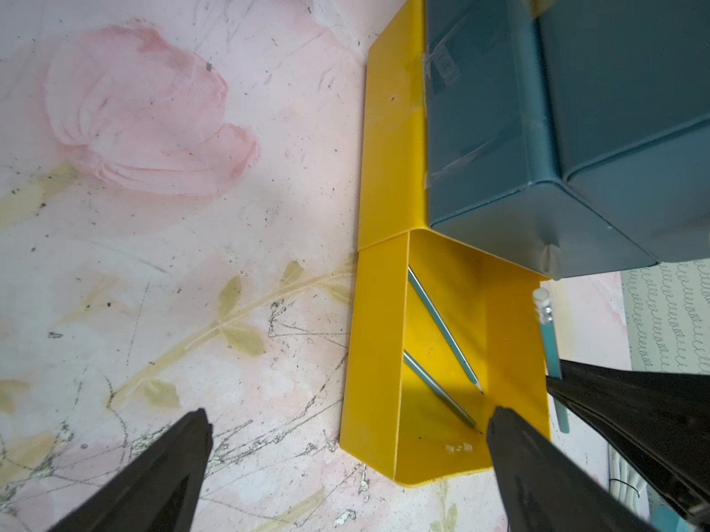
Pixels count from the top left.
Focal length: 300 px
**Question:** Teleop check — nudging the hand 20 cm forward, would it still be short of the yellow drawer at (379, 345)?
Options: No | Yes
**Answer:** No

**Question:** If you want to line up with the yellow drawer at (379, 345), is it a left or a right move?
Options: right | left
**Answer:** right

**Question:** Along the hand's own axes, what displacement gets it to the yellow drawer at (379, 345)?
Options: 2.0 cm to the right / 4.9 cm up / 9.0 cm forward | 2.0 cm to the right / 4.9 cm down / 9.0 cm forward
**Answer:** 2.0 cm to the right / 4.9 cm down / 9.0 cm forward

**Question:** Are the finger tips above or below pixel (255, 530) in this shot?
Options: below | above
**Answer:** above

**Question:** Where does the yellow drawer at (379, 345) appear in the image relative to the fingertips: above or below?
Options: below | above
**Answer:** above

